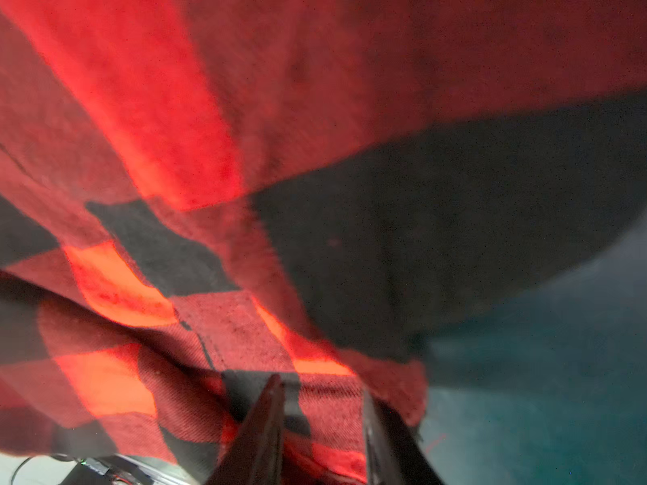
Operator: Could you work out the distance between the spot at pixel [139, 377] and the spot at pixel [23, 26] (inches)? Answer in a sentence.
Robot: The Euclidean distance from the spot at pixel [139, 377] to the spot at pixel [23, 26] measures 4.7 inches.
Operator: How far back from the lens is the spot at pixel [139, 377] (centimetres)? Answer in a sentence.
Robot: The spot at pixel [139, 377] is at a depth of 11.9 centimetres.
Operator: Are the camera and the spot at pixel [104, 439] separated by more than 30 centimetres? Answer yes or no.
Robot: no
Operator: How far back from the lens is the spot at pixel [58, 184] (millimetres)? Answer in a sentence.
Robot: From the viewpoint of this photo, the spot at pixel [58, 184] is 74 millimetres away.
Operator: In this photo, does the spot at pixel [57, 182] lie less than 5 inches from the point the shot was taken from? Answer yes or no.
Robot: yes
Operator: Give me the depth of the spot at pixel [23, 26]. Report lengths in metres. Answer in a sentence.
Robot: The camera sees the spot at pixel [23, 26] at a depth of 0.053 metres.
